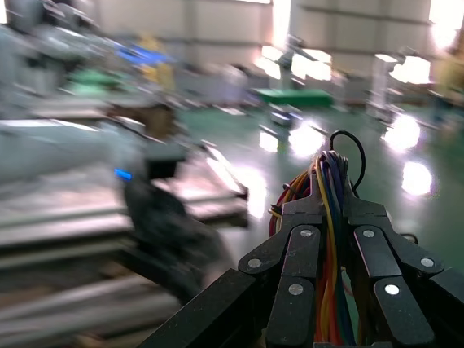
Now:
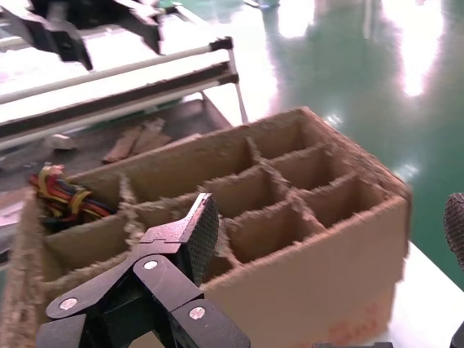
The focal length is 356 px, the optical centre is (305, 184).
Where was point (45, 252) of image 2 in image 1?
out of view
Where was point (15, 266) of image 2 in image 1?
out of view
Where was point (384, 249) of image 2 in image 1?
out of view
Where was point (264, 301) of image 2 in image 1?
out of view
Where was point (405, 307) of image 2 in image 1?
out of view
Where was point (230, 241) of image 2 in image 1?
out of view
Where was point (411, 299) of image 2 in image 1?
out of view
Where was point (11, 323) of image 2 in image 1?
out of view
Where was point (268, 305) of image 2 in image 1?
out of view
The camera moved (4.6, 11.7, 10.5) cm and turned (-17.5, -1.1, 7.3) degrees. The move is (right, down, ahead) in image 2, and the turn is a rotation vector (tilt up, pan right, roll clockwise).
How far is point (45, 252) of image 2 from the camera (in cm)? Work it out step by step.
In image 1: out of view, so can't triangulate
Estimated depth ≈ 39.6 cm
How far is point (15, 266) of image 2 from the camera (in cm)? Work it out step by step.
In image 1: out of view, so can't triangulate
Estimated depth ≈ 35.0 cm
